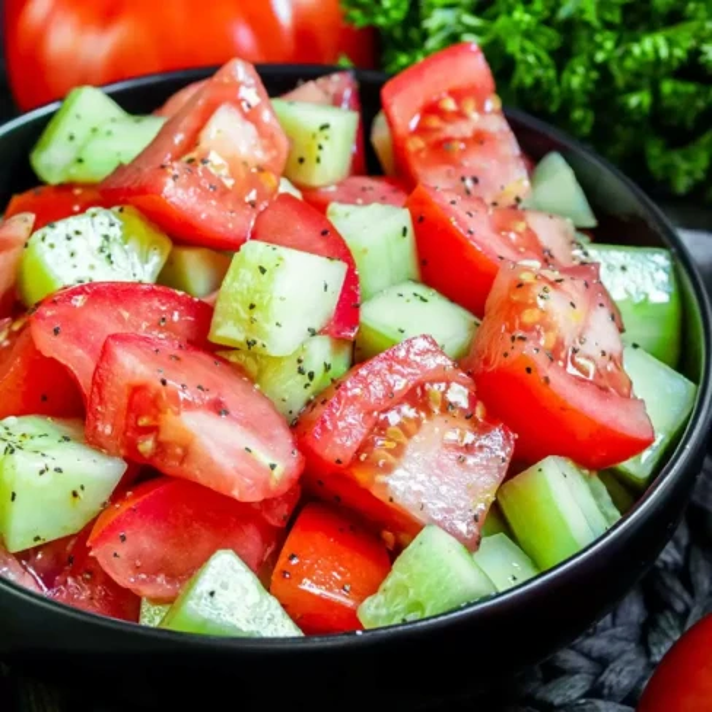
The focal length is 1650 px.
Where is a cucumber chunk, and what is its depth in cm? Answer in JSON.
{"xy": [91, 253], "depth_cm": 36.4}
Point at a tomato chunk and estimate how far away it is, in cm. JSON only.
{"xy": [190, 418], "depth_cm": 32.5}
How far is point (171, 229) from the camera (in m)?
0.37
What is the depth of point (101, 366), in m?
0.33
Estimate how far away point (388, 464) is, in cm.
33.3
